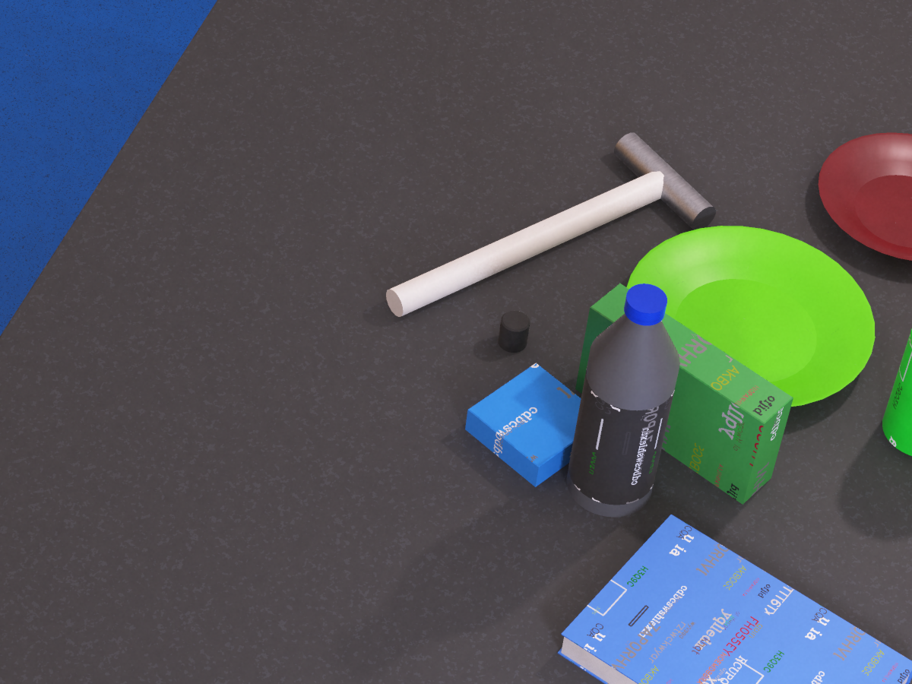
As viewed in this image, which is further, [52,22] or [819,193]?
[52,22]

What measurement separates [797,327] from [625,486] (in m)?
0.268

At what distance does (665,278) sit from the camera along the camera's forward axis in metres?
2.071

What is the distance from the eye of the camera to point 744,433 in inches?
73.83

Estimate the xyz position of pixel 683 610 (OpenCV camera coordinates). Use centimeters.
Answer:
(16.9, 19.9, 181.7)

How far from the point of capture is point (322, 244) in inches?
82.00

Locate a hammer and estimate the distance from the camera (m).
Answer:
(562, 227), 2.088 m

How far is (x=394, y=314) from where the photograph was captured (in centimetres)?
203.2

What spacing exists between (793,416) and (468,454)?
10.71 inches

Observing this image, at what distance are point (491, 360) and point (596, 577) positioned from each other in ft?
0.760

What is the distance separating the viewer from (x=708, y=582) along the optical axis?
183.7cm

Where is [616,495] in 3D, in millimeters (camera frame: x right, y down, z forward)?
(124, 118, 1885)

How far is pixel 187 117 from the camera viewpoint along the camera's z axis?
7.145 ft

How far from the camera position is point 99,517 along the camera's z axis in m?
1.861

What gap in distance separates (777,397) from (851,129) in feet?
1.491

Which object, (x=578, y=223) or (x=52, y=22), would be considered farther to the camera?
(x=52, y=22)

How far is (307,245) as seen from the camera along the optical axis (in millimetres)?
2080

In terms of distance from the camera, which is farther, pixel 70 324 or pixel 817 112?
pixel 817 112

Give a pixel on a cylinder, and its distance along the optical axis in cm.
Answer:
(514, 331), 199.5 cm
